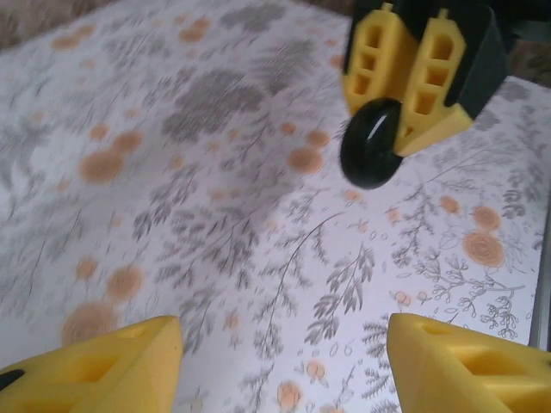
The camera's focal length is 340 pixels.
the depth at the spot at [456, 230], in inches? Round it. 13 inches
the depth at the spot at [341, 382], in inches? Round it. 10 inches
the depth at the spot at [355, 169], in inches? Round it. 7 inches
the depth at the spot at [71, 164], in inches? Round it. 14 inches
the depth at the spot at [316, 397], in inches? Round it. 10 inches
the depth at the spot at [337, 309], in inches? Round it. 11 inches
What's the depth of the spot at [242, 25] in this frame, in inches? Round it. 22 inches
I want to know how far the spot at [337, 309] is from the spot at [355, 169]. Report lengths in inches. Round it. 6 inches
